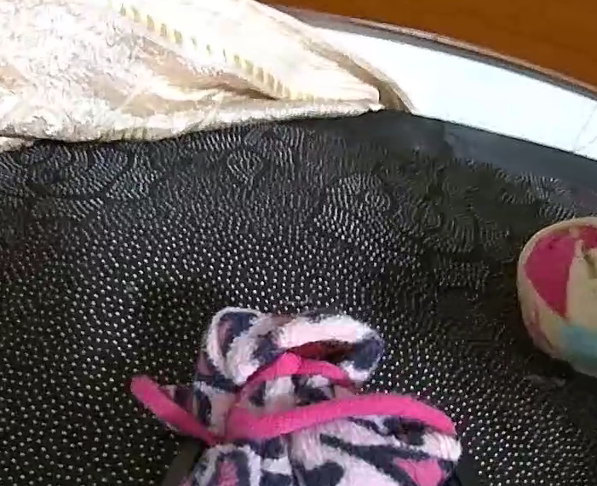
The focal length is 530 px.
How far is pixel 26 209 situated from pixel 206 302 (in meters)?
0.088

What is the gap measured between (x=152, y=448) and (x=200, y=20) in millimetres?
212

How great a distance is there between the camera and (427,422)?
3.90 inches

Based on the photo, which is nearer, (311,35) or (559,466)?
(559,466)

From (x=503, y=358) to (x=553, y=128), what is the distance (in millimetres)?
246

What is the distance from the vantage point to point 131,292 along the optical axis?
0.570 feet

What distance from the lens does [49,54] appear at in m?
0.210

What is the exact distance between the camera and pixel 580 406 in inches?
6.77

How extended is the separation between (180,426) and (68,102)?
0.171 m

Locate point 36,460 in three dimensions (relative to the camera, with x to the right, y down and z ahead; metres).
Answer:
(-0.074, 0.057, 0.123)

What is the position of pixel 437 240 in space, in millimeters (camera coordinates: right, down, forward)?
(61, -2, 225)

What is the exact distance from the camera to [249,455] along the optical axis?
0.091 meters

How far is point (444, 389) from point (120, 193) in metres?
0.150

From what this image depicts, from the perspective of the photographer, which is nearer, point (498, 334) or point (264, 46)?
point (498, 334)

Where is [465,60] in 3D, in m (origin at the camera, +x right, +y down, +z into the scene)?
(0.109, -0.124, 0.323)

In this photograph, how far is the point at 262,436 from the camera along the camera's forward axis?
9.5 centimetres

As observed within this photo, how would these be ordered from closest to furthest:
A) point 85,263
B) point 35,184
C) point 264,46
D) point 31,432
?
point 31,432 < point 85,263 < point 35,184 < point 264,46

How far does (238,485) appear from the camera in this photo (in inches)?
3.42

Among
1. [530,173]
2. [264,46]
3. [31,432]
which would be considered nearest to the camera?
[31,432]

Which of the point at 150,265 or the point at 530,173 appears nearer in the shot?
the point at 150,265

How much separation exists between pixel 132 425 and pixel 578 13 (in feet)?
1.144

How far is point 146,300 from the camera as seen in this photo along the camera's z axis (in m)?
0.172

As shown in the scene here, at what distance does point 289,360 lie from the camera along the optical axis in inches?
4.17
